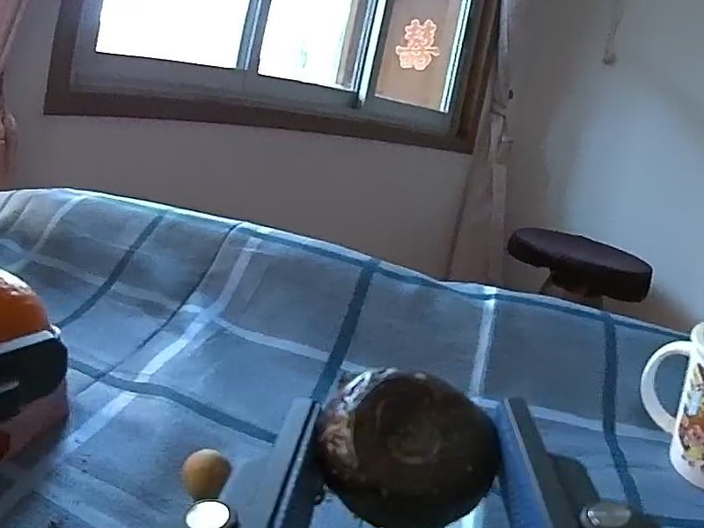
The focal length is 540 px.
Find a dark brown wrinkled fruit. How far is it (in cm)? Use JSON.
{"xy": [408, 450], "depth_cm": 10.3}
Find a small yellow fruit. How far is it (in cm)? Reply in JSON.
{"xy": [208, 470], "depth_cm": 22.2}
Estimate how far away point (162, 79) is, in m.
1.27
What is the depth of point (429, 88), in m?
2.30
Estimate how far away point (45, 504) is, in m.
0.19
